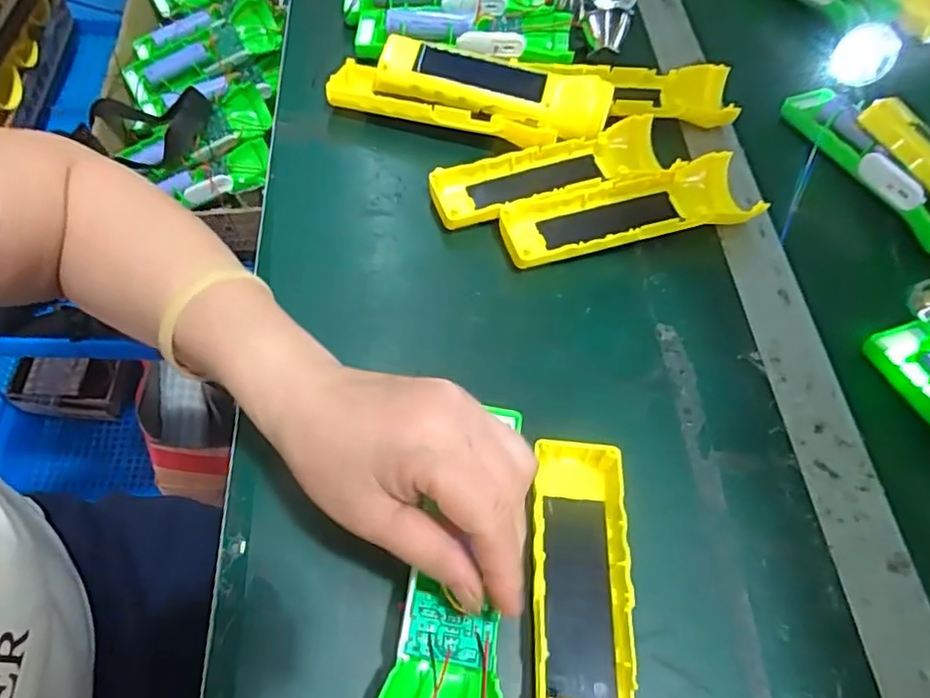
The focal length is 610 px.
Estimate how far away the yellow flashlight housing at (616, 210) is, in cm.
39.1
